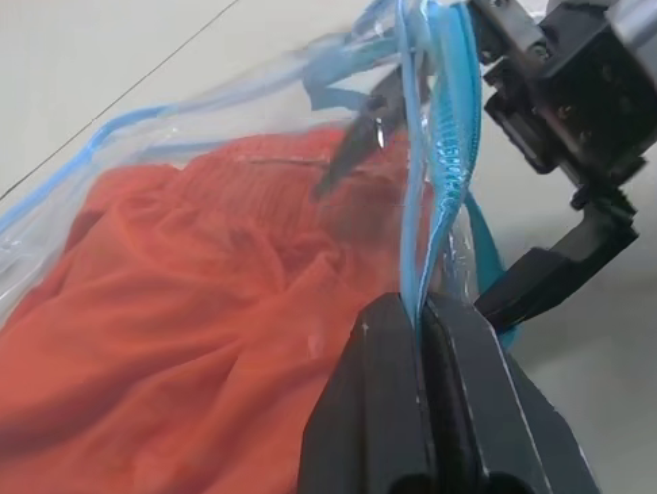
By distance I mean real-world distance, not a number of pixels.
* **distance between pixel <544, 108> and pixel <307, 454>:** 13.0 centimeters
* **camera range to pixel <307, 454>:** 6.1 centimeters
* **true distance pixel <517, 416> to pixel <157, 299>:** 13.5 centimeters
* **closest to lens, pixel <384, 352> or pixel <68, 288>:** Pixel <384, 352>
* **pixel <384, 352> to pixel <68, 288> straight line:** 14.6 centimeters
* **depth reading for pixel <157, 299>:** 17.2 centimeters
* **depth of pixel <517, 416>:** 6.1 centimeters
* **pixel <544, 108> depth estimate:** 15.3 centimeters
